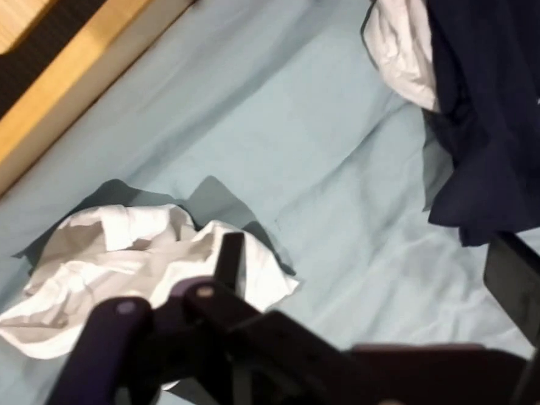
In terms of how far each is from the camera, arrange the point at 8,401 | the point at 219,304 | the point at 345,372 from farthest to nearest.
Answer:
1. the point at 8,401
2. the point at 219,304
3. the point at 345,372

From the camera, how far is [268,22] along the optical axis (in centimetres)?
42.1

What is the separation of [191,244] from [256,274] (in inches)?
3.18

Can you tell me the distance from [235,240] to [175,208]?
380 mm

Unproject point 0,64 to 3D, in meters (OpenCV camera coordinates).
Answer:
(-0.777, -0.400, 1.322)

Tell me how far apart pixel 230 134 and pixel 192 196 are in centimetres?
9.1

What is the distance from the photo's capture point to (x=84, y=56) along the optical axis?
0.990 feet

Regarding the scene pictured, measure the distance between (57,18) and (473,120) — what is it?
48.83 inches

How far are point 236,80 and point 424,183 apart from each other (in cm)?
23.2

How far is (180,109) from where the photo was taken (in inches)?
18.29

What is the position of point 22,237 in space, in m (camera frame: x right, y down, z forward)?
(-0.284, 0.040, 0.522)

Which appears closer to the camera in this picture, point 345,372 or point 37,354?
point 345,372

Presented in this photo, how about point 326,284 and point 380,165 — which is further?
point 326,284

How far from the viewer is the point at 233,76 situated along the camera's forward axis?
0.447 metres

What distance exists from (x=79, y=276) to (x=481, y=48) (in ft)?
1.424

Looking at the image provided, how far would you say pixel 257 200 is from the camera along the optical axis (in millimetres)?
514

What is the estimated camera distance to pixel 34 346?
1.472 feet

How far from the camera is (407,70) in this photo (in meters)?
0.389

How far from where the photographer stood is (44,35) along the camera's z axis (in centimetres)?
127.2

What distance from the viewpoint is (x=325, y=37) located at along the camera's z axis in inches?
16.71

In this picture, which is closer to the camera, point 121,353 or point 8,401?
point 121,353

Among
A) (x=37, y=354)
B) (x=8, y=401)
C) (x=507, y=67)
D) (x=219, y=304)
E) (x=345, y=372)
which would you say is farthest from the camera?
(x=8, y=401)

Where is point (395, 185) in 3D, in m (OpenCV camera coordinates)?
(0.140, -0.019, 0.493)
